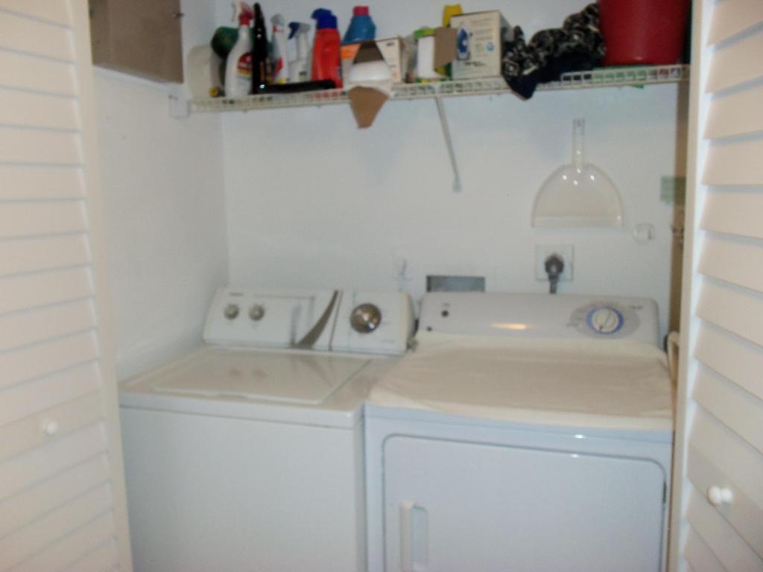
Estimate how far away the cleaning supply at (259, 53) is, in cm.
189.9
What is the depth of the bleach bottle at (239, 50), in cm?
193.0
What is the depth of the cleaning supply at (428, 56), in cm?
176.9
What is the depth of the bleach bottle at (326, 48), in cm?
185.2
